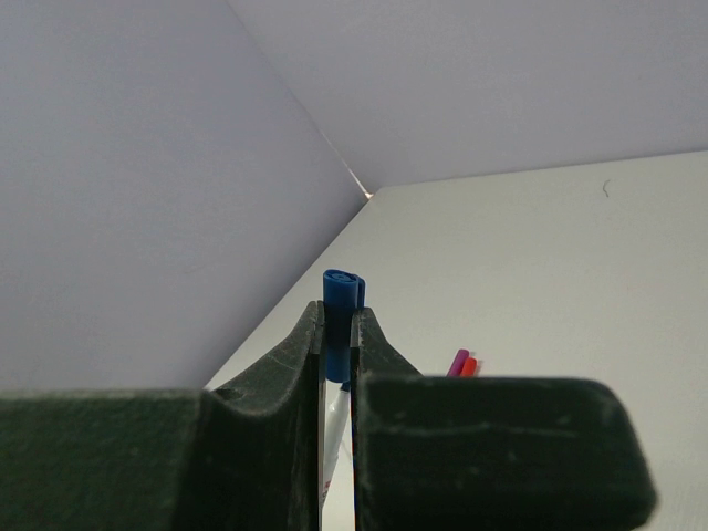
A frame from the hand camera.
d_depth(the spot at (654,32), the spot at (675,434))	12.9 cm
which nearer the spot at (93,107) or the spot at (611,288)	the spot at (611,288)
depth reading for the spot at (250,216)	82.1 cm
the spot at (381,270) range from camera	68.0 cm
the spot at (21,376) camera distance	61.9 cm
